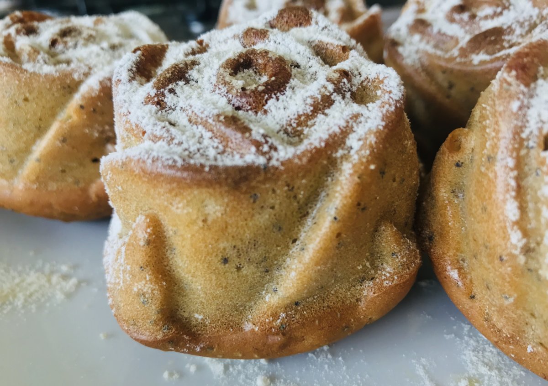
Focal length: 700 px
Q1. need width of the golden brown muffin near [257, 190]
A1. About 7.3 centimetres.

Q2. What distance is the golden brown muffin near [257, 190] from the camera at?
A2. The depth is 13.4 centimetres.

